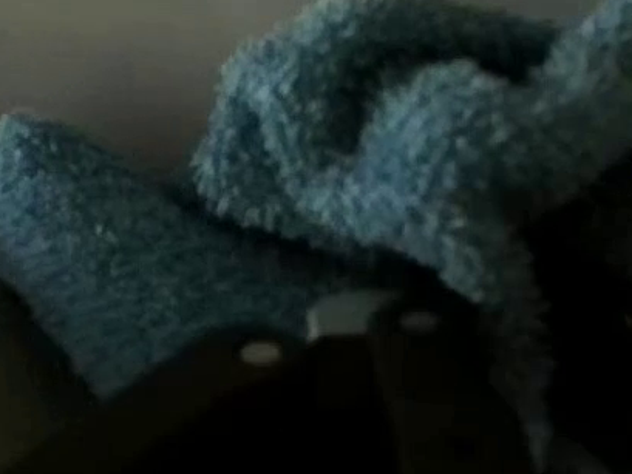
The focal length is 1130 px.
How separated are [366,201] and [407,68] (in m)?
0.019

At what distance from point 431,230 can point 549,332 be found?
1.9cm

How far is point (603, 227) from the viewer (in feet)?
0.502

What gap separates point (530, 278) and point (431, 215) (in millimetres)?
15

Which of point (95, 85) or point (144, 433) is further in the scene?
point (95, 85)

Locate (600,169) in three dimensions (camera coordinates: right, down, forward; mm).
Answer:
(35, -9, 142)

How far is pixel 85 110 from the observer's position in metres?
0.214

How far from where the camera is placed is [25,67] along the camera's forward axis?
211 millimetres

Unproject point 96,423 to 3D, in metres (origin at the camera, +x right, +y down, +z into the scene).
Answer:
(-0.021, 0.018, 0.110)

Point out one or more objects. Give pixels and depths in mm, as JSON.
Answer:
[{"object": "bunched blue towel", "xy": [444, 128], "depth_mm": 137}]

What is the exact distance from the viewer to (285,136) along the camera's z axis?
14.7cm

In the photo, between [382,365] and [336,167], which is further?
[336,167]

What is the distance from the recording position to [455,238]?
135 mm

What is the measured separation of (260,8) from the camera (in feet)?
0.648

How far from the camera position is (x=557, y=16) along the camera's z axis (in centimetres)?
19.0

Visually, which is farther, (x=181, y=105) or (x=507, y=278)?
(x=181, y=105)

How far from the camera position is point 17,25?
0.208 meters
